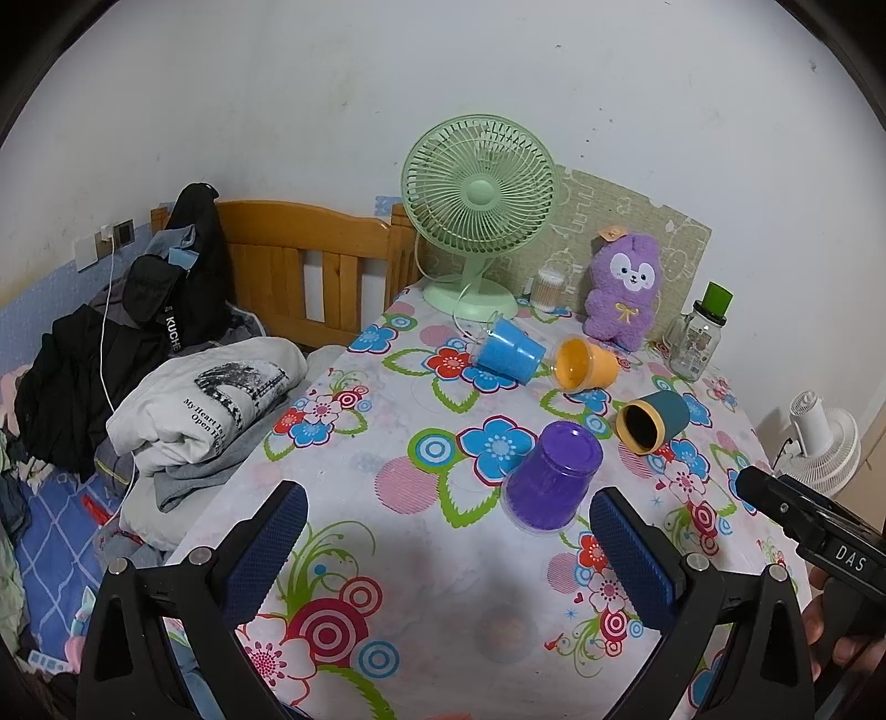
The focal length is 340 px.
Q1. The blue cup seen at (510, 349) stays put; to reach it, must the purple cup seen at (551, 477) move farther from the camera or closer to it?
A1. farther

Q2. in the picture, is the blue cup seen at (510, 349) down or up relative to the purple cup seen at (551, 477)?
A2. up

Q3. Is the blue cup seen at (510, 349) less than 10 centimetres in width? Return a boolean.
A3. true

